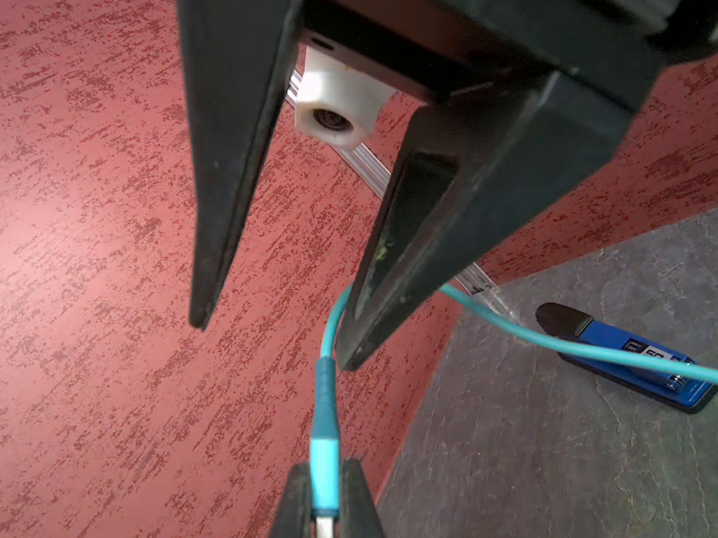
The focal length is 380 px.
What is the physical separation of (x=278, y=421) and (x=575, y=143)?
0.504 meters

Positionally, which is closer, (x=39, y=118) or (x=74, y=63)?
(x=39, y=118)

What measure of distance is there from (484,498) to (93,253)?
0.514 meters

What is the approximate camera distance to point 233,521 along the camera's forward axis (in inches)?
17.36

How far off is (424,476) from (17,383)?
1.551 ft

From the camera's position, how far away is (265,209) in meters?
0.591

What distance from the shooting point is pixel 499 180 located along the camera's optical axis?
0.072 meters

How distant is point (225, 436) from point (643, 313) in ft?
1.591

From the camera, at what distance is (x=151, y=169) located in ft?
1.670

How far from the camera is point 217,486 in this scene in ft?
1.451

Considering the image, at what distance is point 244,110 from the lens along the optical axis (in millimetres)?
62

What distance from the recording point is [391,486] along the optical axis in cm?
52.2

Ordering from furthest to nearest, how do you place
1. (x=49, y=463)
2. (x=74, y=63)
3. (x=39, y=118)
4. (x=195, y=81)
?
1. (x=74, y=63)
2. (x=39, y=118)
3. (x=49, y=463)
4. (x=195, y=81)

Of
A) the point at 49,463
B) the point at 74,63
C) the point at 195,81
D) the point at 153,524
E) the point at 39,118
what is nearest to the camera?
the point at 195,81

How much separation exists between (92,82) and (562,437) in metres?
0.706

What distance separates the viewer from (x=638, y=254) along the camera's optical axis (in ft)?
1.604

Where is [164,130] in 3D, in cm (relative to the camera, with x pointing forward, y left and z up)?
(53.5, 28.9, 19.2)

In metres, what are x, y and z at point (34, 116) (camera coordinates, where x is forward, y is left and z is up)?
(0.447, 0.417, 0.184)

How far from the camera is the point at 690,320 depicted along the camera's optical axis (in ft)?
1.256

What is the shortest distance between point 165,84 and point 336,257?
0.367 metres

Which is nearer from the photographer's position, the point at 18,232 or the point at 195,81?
the point at 195,81

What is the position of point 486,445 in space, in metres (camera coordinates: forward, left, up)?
(0.453, -0.142, -0.188)
